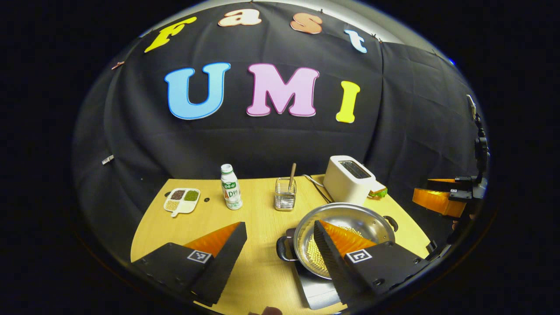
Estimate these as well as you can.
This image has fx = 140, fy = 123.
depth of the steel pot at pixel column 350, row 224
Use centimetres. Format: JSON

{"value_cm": 33.8}

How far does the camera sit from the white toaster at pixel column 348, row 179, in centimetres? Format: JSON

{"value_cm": 43.5}

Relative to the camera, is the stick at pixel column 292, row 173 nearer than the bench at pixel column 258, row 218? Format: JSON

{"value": false}

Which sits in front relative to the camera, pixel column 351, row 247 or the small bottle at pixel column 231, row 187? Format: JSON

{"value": "pixel column 351, row 247"}

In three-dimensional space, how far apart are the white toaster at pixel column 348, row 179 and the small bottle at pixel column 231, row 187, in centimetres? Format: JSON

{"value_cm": 39.6}

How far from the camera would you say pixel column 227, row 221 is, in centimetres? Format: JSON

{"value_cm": 42.4}

